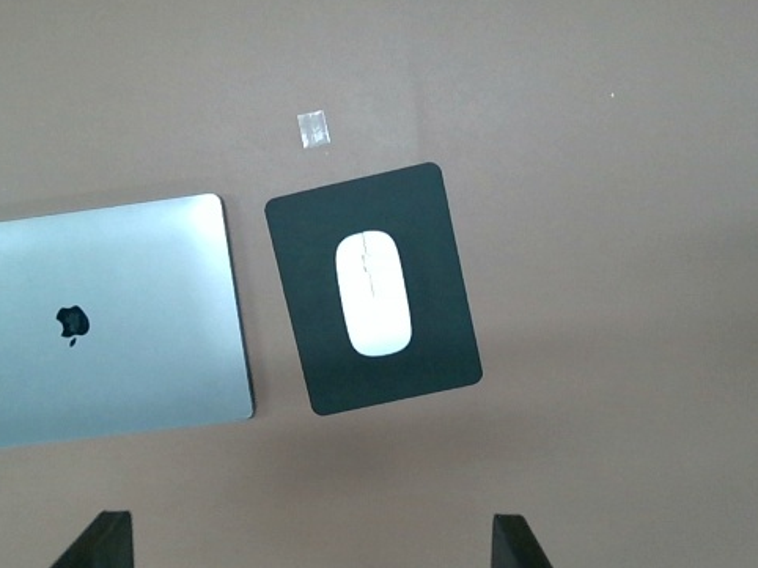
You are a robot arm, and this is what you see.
sideways + vertical offset from gripper axis to the mouse
Give it in cm.

Right 2.6cm / up 4.9cm.

Does the TCP fall short of the mouse after 70cm along its heading?

No.

